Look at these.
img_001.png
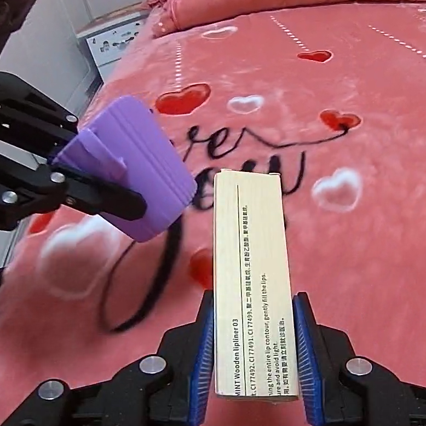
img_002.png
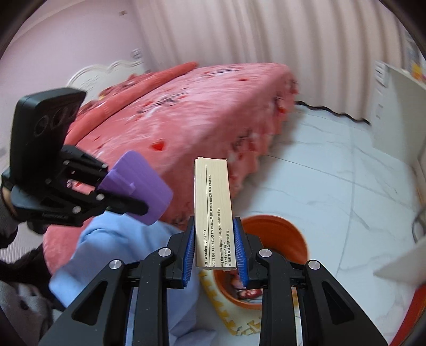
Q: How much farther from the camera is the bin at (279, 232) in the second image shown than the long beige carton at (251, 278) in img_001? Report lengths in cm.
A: 27.9 centimeters
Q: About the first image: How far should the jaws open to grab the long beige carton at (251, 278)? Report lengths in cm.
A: 2.6 centimeters
